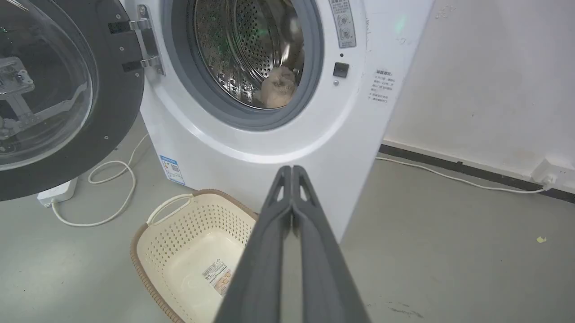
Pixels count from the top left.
(1) Find out if the point at (242, 177) is farther than 40 inches from the camera
Solution: no
(2) Estimate depth: the point at (211, 179).
Solution: around 25.8 inches
(3) The point at (332, 150): less than 40 inches from camera?
Solution: yes
(4) Can you see whether the point at (501, 111) or the point at (179, 298) is farther from the camera?
Solution: the point at (501, 111)
(5) i need the depth for the point at (149, 51)
Solution: around 18.3 inches
(6) What distance is the point at (260, 43) from the camera at?
Solution: around 29.9 inches
